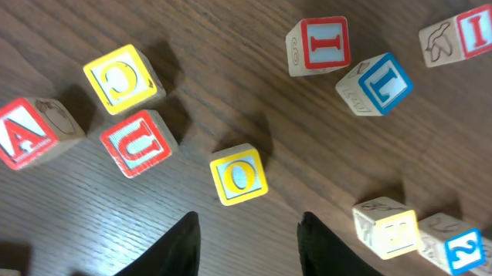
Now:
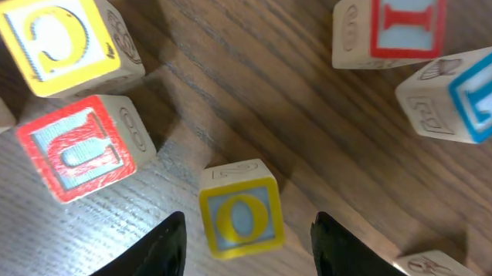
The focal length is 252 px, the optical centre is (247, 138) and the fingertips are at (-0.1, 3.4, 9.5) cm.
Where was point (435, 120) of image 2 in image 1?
[360, 104]
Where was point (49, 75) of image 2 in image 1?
[116, 101]
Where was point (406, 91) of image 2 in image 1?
[341, 86]
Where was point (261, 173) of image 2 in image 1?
[248, 148]
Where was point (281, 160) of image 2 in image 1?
[263, 143]
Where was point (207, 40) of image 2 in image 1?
[204, 68]
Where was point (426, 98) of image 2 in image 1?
[351, 90]
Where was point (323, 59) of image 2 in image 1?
[282, 71]
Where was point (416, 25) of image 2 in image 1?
[332, 47]
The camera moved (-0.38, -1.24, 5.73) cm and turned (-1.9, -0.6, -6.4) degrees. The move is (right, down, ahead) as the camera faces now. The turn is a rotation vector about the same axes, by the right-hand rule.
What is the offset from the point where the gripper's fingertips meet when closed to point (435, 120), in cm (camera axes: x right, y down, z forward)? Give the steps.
In image 1: (360, 104)
Lens distortion: small
With the camera's turn undone = (360, 104) rotated by (1.9, 0.6, 6.4) degrees = (367, 108)
Disparity in x = 367 - 435 = -68 px
Pixels from centre = 367 - 247 = 120 px
Depth = (focal length * move right - pixels from centre * move ahead) / disparity = (252 * (-0.38) - 120 * 5.73) / (-68) = (-95.76 - 687.6) / (-68) = -783.36 / (-68) = 11.5 cm
Right of the camera = (x - centre x) * depth / focal length = (435 - 247) * 11.5 / 252 = 8.6 cm
Down from the camera = (y - centre y) * depth / focal length = (120 - 138) * 11.5 / 252 = -0.8 cm
From the fingertips = (right, down, depth) - fingertips = (8.6, -0.8, 11.5) - (-0.1, 3.4, 9.5) = (8.7, -4.2, 2.0) cm
Is that point where the fingertips would close? no
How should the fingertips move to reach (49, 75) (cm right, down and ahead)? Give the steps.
In image 1: (116, 101)
Lens distortion: small
With the camera's turn undone = (116, 101) rotated by (1.9, 0.6, 6.4) degrees = (124, 78)
Disparity in x = 124 - 49 = 75 px
Pixels from centre = 124 - 247 = -123 px
Depth = (focal length * move right - pixels from centre * move ahead) / disparity = (252 * (-0.38) - (-123) * 5.73) / 75 = (-95.76 - (-704.79)) / 75 = 609.03 / 75 = 8.1 cm
Right of the camera = (x - centre x) * depth / focal length = (49 - 247) * 8.1 / 252 = -6.4 cm
Down from the camera = (y - centre y) * depth / focal length = (75 - 138) * 8.1 / 252 = -2.0 cm
From the fingertips = (right, down, depth) - fingertips = (-6.4, -2.0, 8.1) - (-0.1, 3.4, 9.5) = (-6.3, -5.4, -1.4) cm
Is that point where the fingertips would close? no
